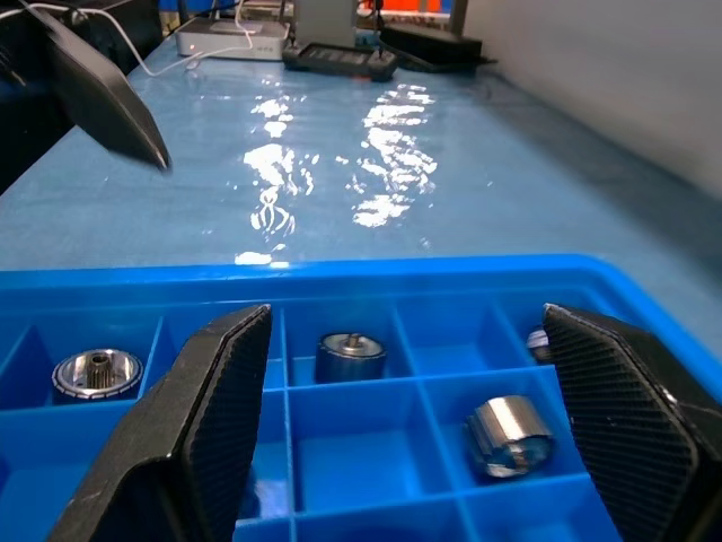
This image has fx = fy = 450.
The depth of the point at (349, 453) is 18 centimetres.
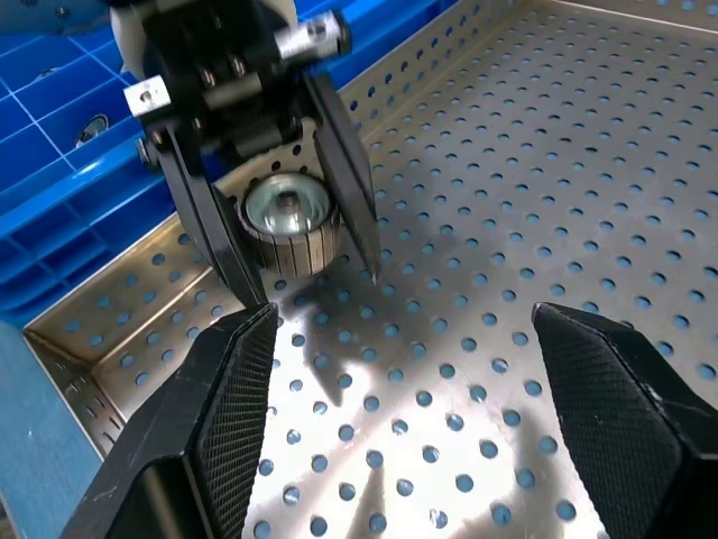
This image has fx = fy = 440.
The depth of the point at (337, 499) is 17 centimetres.
